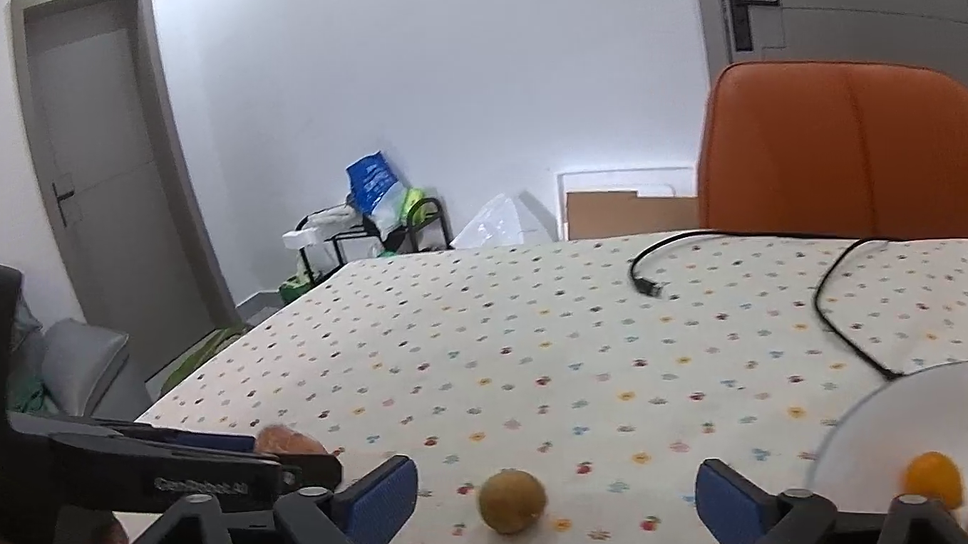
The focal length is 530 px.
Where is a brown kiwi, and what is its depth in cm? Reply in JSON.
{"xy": [513, 498], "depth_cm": 20.6}
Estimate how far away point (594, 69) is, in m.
1.520
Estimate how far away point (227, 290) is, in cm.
247.3
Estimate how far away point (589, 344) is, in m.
0.337
